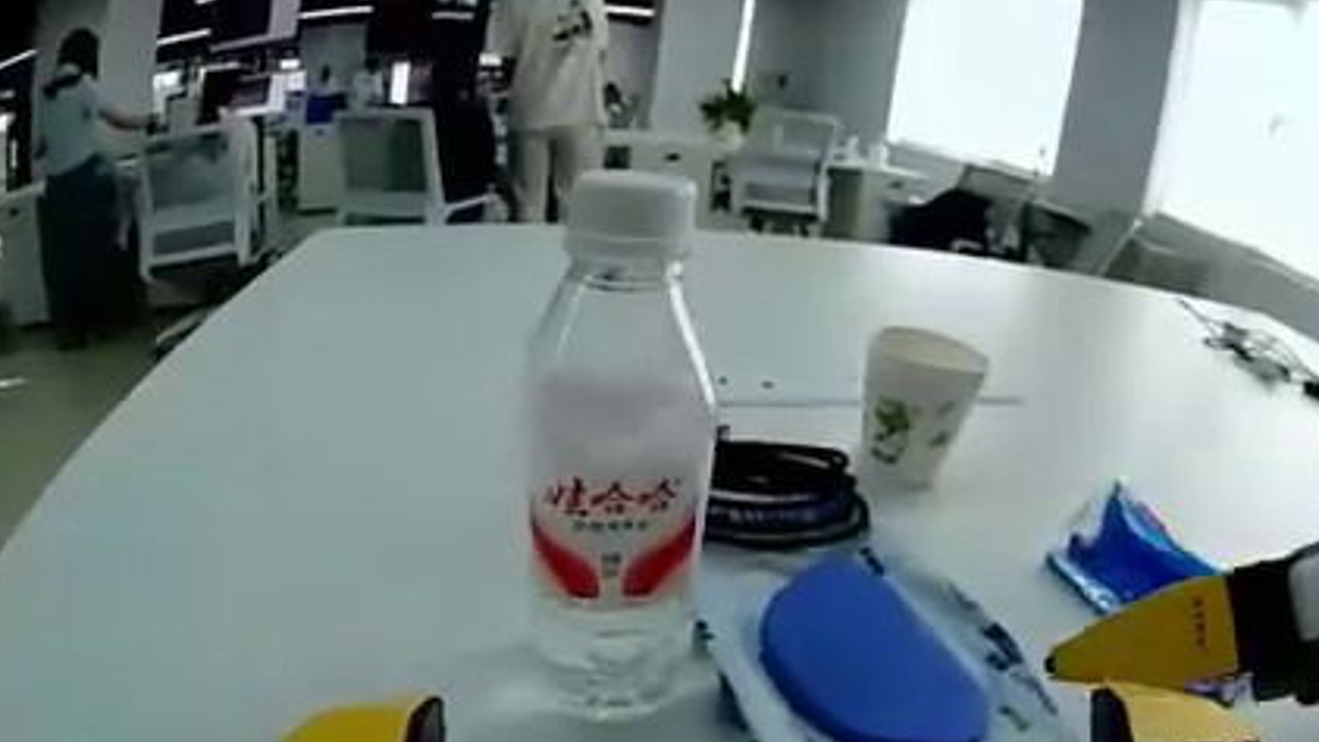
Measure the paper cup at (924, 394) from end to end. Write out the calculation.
Physical size ≈ 9.5 cm
Opposite edges: (920, 487), (927, 334)
Size in pixels = √((927 - 920)² + (487 - 334)²) = 153 px
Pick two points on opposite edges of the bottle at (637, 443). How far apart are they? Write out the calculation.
Physical size ≈ 4.7 cm
Opposite edges: (531, 443), (712, 443)
Size in pixels = 712 - 531 = 181 px
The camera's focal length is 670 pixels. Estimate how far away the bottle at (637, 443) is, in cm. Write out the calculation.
Depth = focal length · physical size / size in pixels = 670 · 4.7 / 181 = 17.4 cm
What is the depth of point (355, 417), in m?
0.368
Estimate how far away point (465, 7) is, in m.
2.509
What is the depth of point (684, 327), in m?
0.168
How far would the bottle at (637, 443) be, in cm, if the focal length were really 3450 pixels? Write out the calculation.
Depth = focal length · physical size / size in pixels = 3450 · 4.7 / 181 = 89.6 cm
